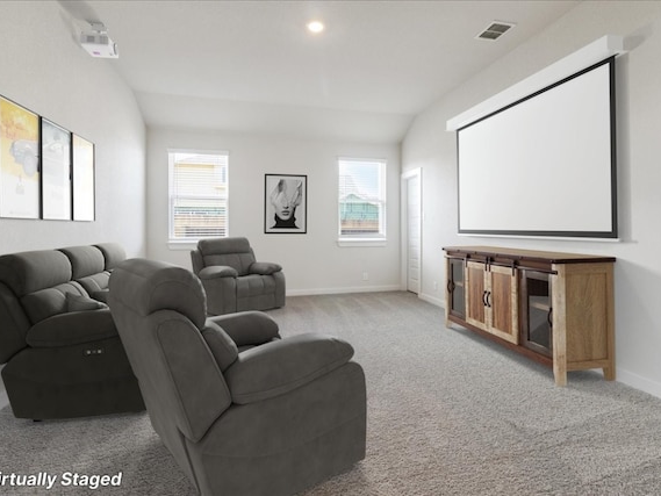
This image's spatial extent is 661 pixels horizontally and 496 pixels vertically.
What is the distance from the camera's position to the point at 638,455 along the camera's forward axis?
188 centimetres

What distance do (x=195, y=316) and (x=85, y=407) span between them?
1440mm

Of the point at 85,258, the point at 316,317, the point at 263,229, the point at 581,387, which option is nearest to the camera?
the point at 581,387

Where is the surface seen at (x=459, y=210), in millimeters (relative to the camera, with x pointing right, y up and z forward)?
(1643, 472, 4971)

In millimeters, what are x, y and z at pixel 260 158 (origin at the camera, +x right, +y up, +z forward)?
(-1174, 1513, 6713)

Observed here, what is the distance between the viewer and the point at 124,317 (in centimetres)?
153

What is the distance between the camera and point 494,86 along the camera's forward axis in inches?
171

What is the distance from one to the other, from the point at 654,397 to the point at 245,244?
5.04 metres

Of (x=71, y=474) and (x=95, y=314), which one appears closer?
(x=71, y=474)

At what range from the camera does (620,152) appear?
282cm

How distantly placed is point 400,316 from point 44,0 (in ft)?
14.9

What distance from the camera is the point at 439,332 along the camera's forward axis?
419cm

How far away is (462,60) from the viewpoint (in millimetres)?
4343

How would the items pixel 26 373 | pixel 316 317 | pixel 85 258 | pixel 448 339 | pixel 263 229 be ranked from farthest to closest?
pixel 263 229
pixel 316 317
pixel 448 339
pixel 85 258
pixel 26 373

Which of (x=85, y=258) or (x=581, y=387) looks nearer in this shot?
(x=581, y=387)

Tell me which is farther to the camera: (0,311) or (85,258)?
(85,258)

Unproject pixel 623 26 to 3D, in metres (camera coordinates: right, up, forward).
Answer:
(2.12, 1.60, 2.79)

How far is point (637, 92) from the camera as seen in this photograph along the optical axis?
106 inches

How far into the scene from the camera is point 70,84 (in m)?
3.56

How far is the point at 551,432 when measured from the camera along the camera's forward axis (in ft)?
6.89

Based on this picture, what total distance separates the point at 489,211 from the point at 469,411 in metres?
2.58

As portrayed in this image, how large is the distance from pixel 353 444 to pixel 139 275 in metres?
1.14

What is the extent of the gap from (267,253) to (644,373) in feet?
17.3
